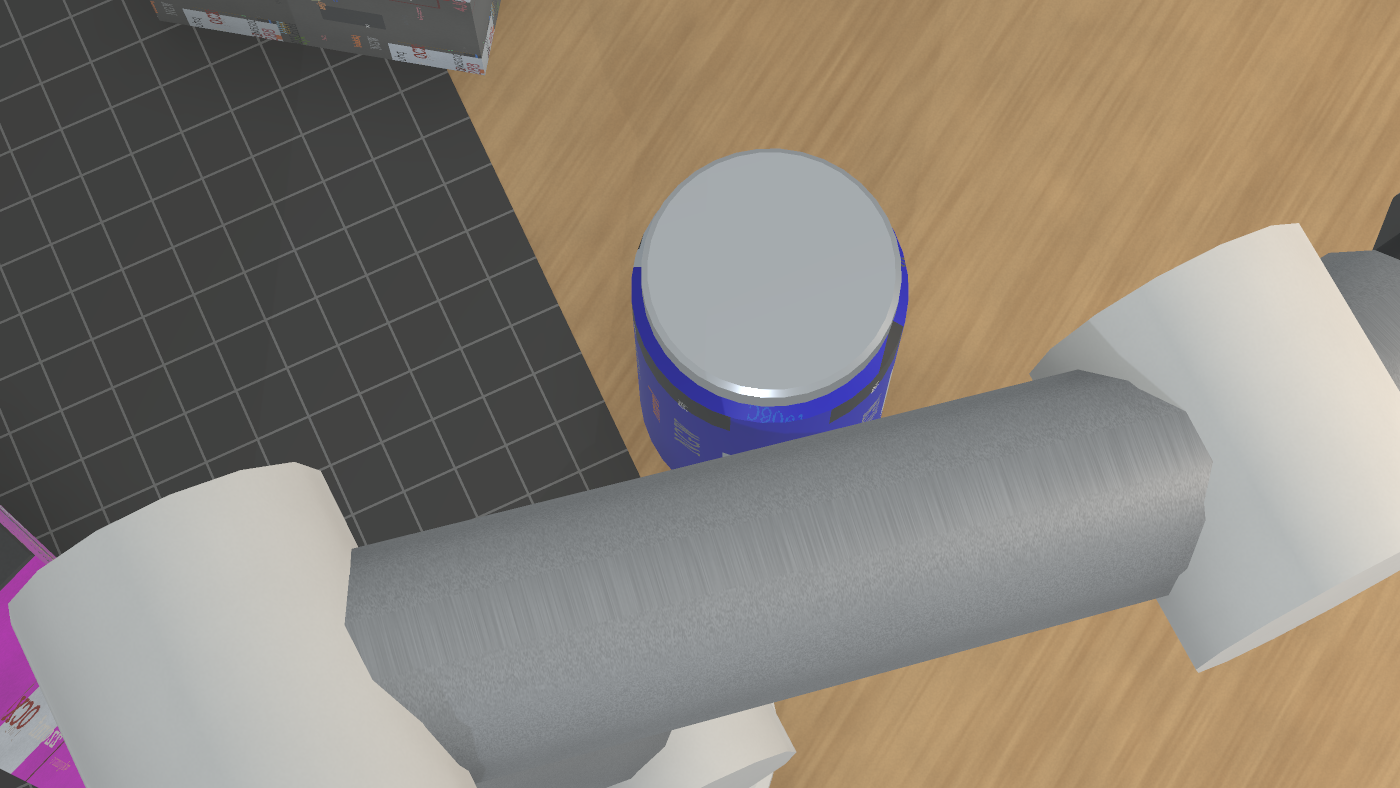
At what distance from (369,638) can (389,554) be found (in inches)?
0.94

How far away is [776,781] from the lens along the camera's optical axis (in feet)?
3.214

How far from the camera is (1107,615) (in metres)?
0.994

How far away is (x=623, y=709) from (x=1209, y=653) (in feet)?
0.468

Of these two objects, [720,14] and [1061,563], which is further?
[720,14]

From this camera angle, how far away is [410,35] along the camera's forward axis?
101.8 centimetres

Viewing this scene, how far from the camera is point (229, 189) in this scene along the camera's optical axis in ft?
3.394

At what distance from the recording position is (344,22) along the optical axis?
101.8 centimetres

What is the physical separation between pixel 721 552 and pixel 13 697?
0.838 feet

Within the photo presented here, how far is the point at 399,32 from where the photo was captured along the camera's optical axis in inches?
40.06

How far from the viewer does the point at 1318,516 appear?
2.087 ft

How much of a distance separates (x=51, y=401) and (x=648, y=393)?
232 millimetres

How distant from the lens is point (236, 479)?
597mm

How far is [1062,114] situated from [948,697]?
22.4 centimetres

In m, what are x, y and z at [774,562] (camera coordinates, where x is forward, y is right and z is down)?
(0.618, 0.016, 0.037)

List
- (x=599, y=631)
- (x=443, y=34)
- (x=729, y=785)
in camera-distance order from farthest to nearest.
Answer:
(x=443, y=34)
(x=729, y=785)
(x=599, y=631)

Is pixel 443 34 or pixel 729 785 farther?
pixel 443 34

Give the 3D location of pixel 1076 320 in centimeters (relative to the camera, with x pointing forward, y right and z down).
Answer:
(102.2, 13.8, -2.7)

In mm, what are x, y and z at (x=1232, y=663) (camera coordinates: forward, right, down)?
(990, 189, 96)

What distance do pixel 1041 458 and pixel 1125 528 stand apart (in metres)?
0.026

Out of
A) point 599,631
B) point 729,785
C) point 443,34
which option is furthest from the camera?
point 443,34

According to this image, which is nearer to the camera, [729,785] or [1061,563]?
[1061,563]

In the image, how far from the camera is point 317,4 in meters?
1.005
